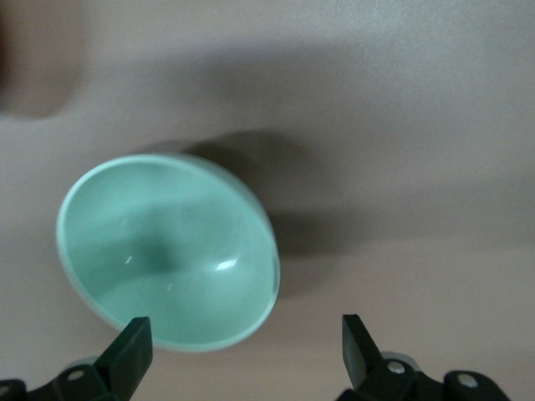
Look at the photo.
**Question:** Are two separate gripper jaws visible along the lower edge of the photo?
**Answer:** Yes, two are visible.

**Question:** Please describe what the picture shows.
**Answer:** The picture shows an empty, glossy, pale turquoise bowl on a plain light surface, with the two dark jaws of a gripper at the lower edge.

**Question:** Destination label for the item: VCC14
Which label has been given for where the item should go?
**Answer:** The item should go to the location labelled VCC14.

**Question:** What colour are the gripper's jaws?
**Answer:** Black.

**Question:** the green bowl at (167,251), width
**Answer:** 0.140 meters

